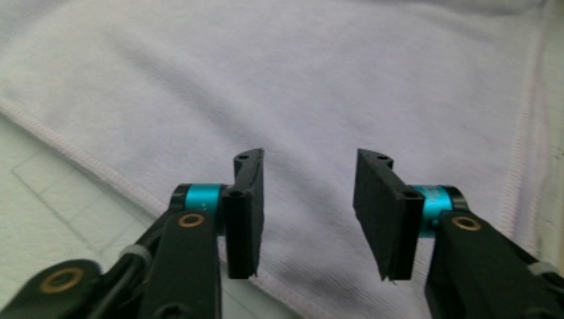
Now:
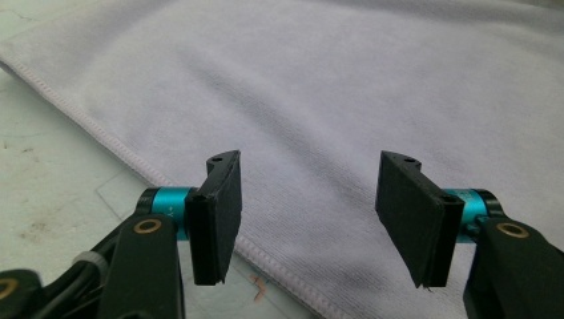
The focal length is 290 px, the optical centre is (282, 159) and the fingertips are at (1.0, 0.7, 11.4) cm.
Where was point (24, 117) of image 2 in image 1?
out of view
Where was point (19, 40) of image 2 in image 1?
out of view
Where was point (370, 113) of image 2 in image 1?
[293, 86]
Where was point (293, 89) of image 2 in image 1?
[220, 66]
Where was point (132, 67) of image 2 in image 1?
[55, 48]
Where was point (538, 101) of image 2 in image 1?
[446, 72]
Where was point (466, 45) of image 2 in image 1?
[388, 24]
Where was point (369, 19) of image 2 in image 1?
[300, 1]
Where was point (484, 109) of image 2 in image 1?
[399, 80]
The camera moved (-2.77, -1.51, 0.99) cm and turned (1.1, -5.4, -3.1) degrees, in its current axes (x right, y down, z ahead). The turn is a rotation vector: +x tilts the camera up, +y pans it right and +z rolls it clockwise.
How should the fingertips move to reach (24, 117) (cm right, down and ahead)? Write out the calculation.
Same point in image 1: out of view, so can't triangulate
Depth ≈ 17.5 cm
Right of the camera = (x - centre x) · depth / focal length = (24 - 282) · 17.5 / 290 = -15.6 cm
Down from the camera = (y - centre y) · depth / focal length = (117 - 159) · 17.5 / 290 = -2.5 cm
Offset = (right, down, depth) - fingertips = (-15.6, -2.5, 17.5) - (1.0, 0.7, 11.4) = (-16.6, -3.2, 6.1) cm
If I closed now, would that point be between the fingertips? no
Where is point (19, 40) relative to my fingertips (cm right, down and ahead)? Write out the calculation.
Same point in image 1: out of view, so can't triangulate
Depth ≈ 21.0 cm
Right of the camera ≈ -19.2 cm
Down from the camera ≈ -8.7 cm
Offset = (right, down, depth) - fingertips = (-19.2, -8.7, 21.0) - (1.0, 0.7, 11.4) = (-20.2, -9.4, 9.6) cm
If I closed now, would that point be between the fingertips? no
